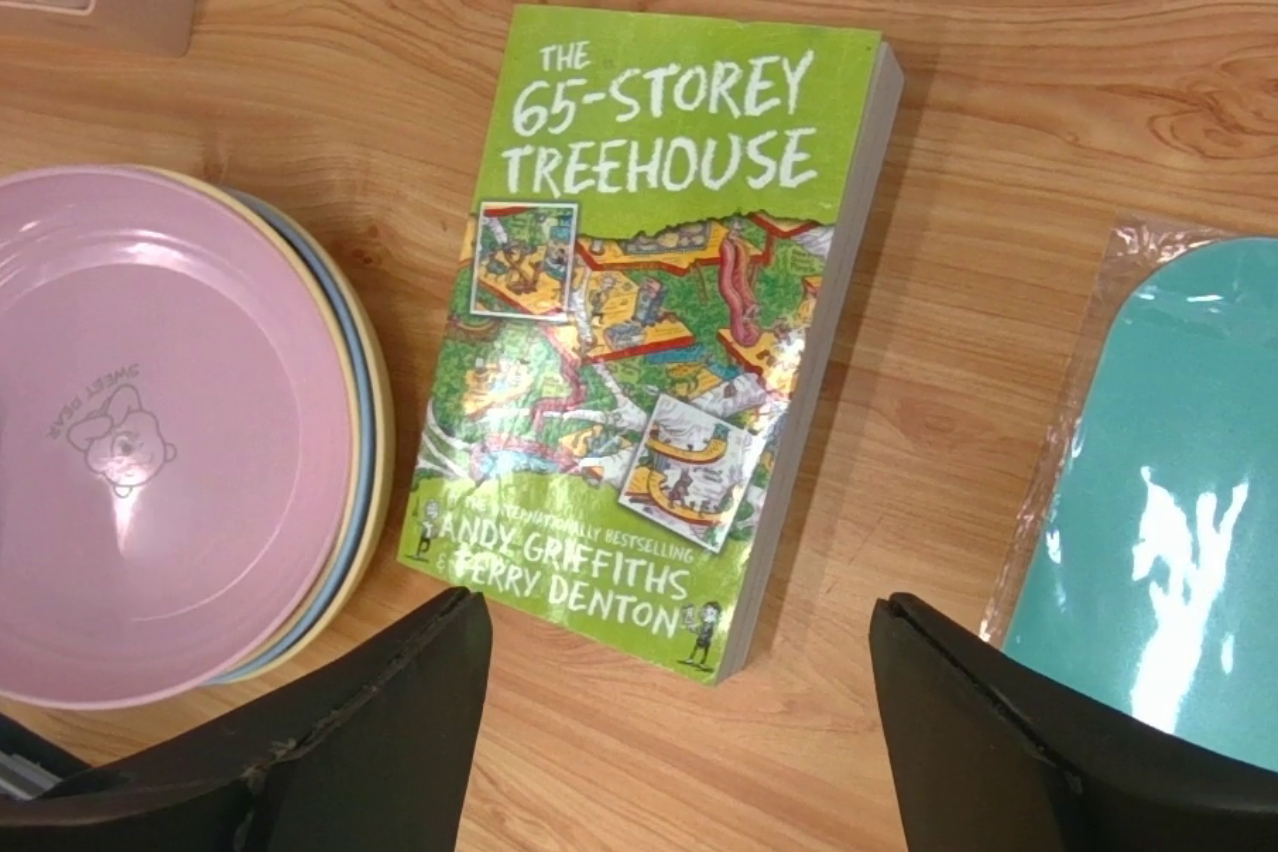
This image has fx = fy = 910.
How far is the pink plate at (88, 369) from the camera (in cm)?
33.8
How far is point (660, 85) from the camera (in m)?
0.280
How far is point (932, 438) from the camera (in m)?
0.281
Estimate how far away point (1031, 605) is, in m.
0.272
